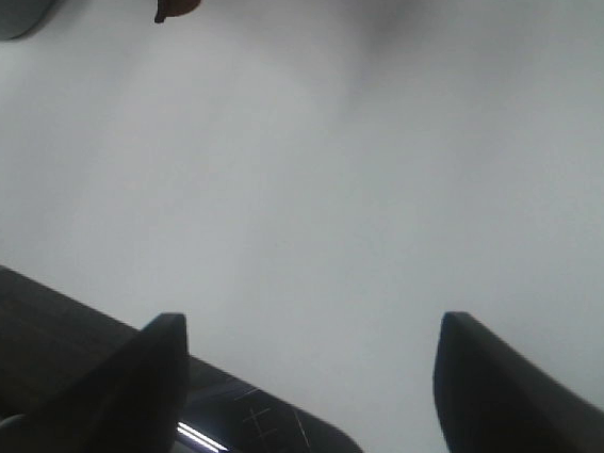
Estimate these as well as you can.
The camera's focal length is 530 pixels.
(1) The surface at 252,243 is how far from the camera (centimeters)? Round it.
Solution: 36 centimeters
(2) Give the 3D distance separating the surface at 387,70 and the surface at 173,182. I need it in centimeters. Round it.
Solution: 18 centimeters
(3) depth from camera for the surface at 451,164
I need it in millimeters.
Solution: 339 millimeters
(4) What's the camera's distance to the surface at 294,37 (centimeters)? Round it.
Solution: 40 centimeters
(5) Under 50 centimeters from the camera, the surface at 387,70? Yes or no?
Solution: yes
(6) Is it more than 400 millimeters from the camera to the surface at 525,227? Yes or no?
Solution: no
